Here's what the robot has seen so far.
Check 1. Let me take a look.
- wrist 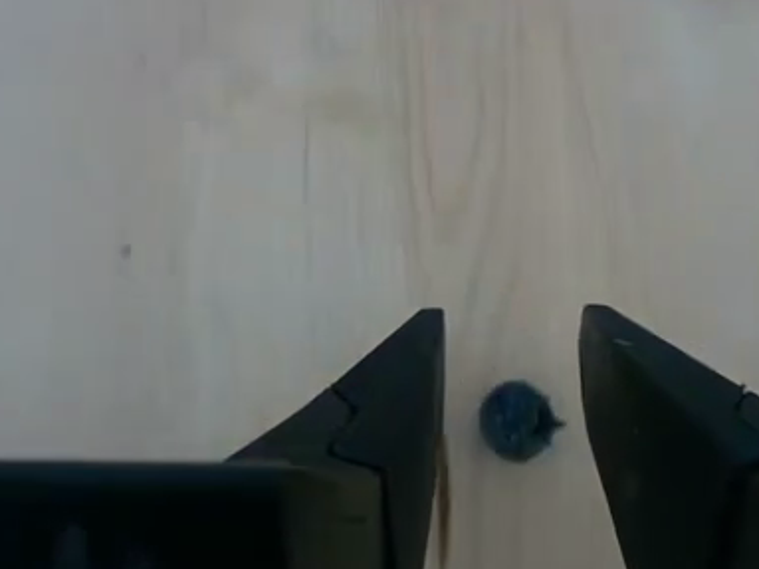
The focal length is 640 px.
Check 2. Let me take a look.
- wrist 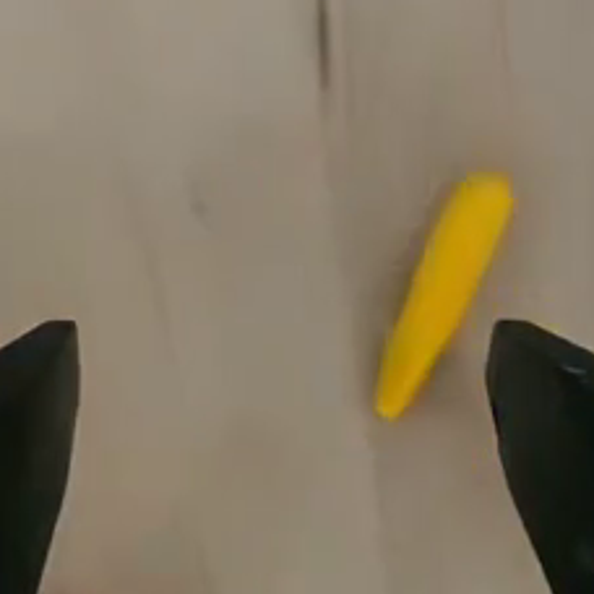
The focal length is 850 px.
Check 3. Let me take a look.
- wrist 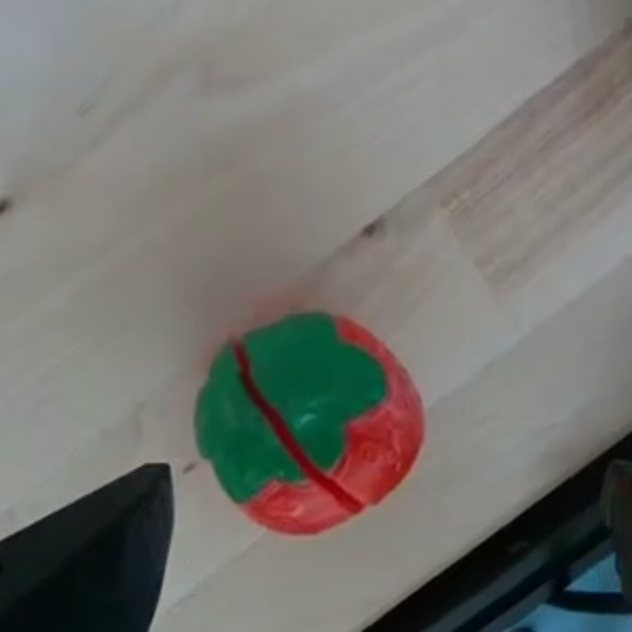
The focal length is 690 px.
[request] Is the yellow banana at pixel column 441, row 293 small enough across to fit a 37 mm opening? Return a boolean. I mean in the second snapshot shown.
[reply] True
